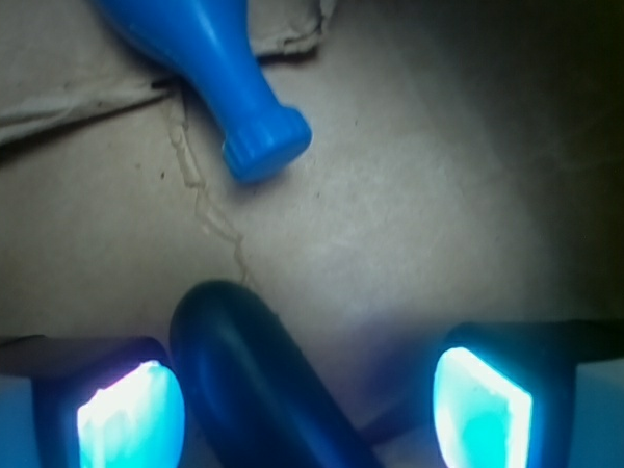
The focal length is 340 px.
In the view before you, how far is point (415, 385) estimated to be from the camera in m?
0.090

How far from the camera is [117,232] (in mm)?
84

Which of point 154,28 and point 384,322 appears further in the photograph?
point 384,322

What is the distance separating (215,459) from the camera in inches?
3.29

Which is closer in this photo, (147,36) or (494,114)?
(147,36)

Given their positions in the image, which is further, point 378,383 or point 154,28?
point 378,383

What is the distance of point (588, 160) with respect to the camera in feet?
0.270

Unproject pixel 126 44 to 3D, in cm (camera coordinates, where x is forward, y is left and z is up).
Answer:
(8.3, 4.8, 5.0)

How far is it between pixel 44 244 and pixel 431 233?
101 mm

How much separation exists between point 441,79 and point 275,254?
0.064m

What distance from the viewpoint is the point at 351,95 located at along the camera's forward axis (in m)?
0.092

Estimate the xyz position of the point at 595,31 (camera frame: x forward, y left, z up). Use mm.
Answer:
(72, -64, 46)

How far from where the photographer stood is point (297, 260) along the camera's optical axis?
8.9 centimetres

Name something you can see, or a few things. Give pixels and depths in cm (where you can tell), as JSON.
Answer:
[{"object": "plastic pickle", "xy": [258, 383]}, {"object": "blue bottle", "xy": [206, 51], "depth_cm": 6.5}]

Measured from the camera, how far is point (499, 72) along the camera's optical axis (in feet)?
0.286

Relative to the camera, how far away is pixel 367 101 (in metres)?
0.093

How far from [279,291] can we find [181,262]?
2.6 cm

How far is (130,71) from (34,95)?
0.025 meters
